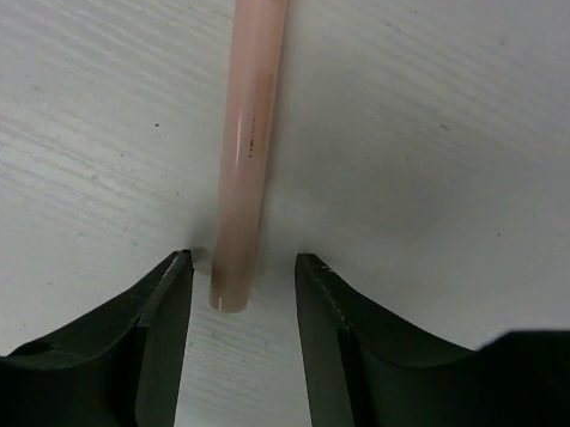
**The spot at pixel 340,328 or the spot at pixel 531,144, farther from camera?**
the spot at pixel 531,144

**Depth to the spot at pixel 485,104, please. (in m)**
approximately 0.129 m

**Give the 3D distance separating the spot at pixel 340,328 and the spot at pixel 236,187. (in m)**
approximately 0.059 m

**distance camera the spot at pixel 346,96
(in m)**
approximately 0.128 m

